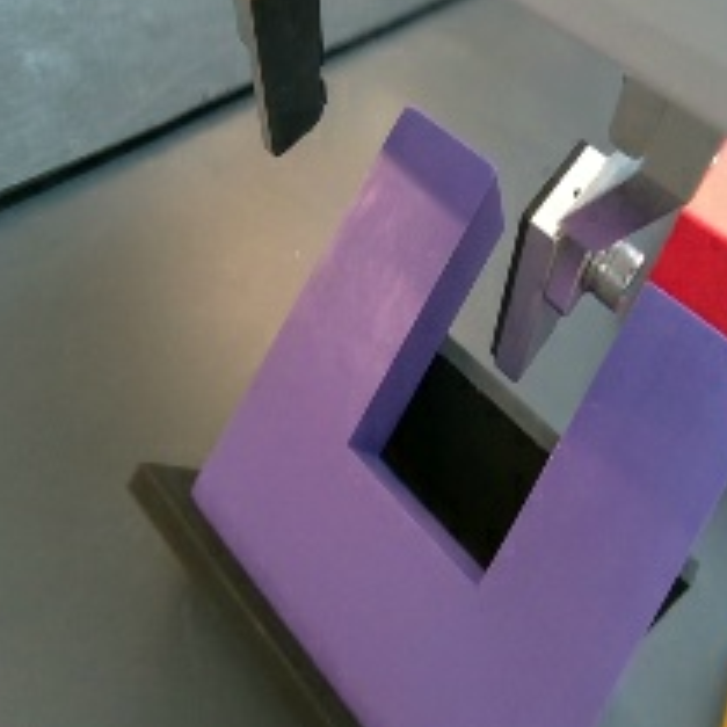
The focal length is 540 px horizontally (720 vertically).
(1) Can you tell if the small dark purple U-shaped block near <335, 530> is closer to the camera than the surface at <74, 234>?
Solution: Yes
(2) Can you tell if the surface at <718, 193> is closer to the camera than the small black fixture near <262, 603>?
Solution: No
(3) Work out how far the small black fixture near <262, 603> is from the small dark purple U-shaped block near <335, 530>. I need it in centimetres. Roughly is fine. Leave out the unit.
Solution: 2
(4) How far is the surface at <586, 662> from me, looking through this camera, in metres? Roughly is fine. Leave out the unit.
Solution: 0.11
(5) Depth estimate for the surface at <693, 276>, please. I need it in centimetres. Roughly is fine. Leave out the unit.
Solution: 23
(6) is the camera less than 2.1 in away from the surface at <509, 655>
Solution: No
